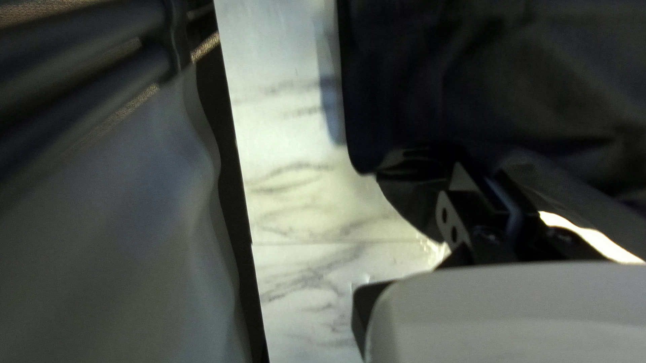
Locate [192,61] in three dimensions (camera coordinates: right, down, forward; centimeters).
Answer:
(-7.6, -7.5, 21.3)

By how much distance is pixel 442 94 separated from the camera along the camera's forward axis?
0.725 ft

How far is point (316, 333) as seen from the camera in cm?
35.1

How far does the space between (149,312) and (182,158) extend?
8.8 cm

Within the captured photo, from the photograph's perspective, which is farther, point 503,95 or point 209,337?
point 209,337

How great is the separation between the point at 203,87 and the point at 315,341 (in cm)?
25.6

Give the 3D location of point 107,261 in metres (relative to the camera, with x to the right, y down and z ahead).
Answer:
(-0.090, 0.029, 0.153)

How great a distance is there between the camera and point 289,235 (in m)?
0.29

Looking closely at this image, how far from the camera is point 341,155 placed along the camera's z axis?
252mm

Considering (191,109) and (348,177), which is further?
(348,177)

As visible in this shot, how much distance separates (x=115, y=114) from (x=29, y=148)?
0.05 metres

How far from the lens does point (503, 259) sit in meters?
0.10

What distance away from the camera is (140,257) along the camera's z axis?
176 millimetres

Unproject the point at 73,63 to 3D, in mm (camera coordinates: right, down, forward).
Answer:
(-85, -43, 125)

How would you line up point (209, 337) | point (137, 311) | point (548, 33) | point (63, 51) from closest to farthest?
point (63, 51) < point (137, 311) < point (548, 33) < point (209, 337)

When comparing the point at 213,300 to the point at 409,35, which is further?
the point at 213,300

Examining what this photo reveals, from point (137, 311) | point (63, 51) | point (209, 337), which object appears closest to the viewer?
point (63, 51)

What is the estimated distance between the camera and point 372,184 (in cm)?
26.4

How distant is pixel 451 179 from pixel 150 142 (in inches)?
5.78

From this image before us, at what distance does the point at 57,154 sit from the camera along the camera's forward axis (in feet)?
0.40

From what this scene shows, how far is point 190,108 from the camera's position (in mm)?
225

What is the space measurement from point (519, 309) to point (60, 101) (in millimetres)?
144

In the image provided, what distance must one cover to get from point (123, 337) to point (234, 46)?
0.16m
